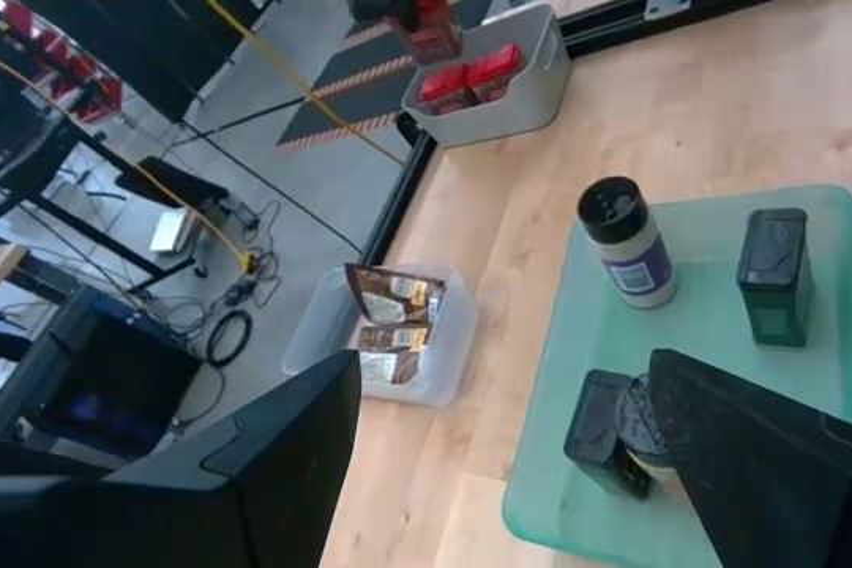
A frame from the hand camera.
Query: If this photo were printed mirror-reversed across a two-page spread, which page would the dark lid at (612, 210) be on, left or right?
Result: Left.
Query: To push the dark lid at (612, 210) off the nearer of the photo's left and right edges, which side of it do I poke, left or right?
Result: Left.
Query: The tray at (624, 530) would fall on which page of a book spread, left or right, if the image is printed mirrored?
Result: Left.
